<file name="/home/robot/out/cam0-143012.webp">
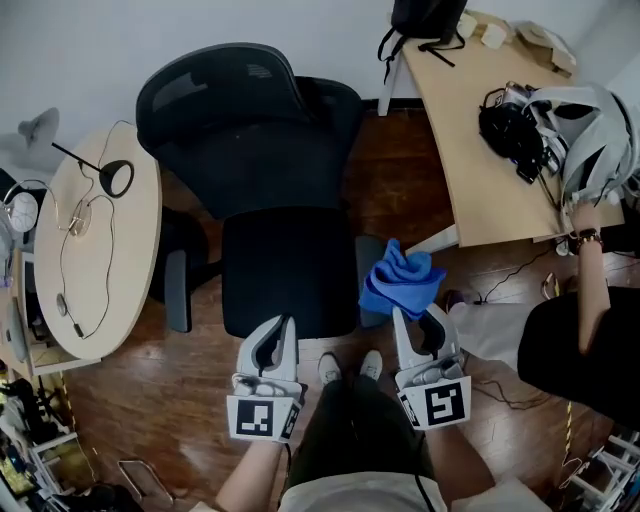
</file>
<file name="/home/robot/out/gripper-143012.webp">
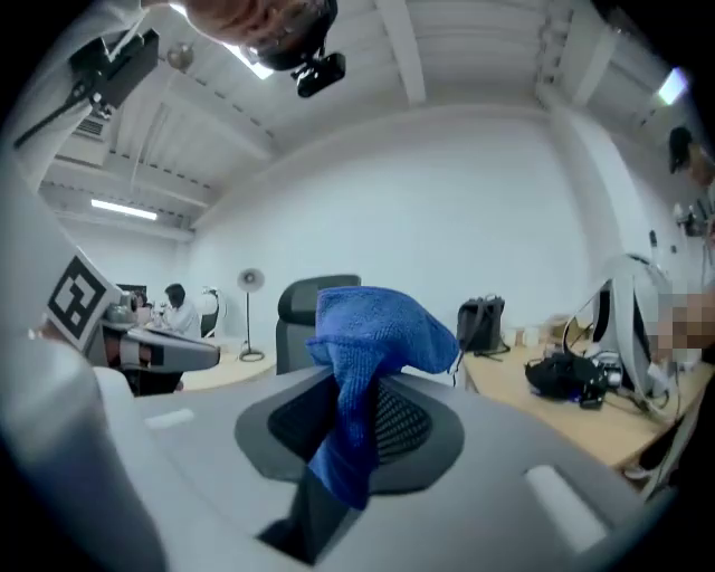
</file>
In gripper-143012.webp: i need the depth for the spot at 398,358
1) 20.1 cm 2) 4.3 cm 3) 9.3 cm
3
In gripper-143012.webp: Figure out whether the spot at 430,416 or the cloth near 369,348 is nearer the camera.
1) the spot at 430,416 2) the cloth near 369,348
1
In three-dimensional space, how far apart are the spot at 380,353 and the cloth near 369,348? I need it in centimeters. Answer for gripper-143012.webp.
0.7 cm
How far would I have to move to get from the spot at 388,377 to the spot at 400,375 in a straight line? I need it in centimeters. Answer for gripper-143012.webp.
0.7 cm
